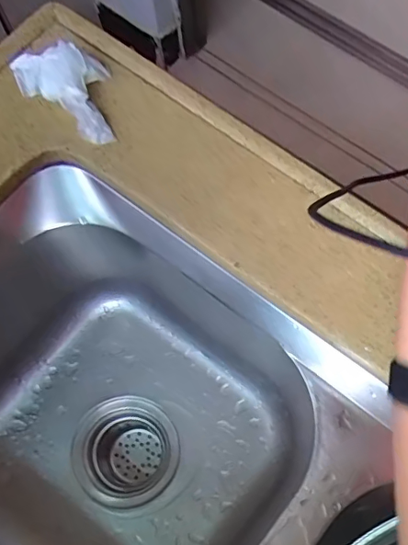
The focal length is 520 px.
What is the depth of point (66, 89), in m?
0.375
